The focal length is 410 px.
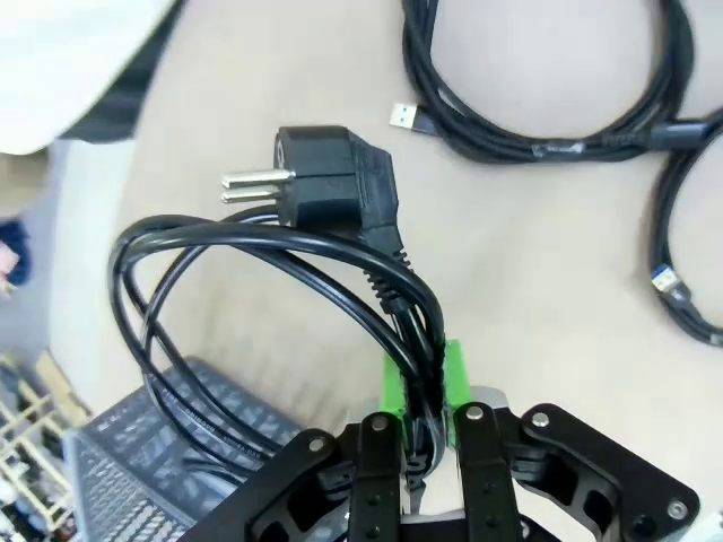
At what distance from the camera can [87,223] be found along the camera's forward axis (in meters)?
1.432

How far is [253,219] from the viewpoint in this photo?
12.5 centimetres

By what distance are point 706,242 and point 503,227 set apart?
13.4 cm

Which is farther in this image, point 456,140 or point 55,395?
point 55,395

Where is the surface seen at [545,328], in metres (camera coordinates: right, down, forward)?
(0.109, 0.031, 0.228)

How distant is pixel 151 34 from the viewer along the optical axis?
21.3 cm

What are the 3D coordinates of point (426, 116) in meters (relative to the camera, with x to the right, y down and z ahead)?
(0.033, -0.083, 0.200)

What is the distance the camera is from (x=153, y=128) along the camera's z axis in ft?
0.819

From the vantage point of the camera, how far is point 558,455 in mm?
88

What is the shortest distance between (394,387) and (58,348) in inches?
92.93

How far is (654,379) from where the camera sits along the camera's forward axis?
0.716 feet

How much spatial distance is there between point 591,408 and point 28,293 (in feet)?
8.114

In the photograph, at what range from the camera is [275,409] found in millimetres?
301

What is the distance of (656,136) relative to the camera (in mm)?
160

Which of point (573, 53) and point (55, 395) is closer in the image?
point (573, 53)

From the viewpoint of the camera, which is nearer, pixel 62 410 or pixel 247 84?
pixel 247 84
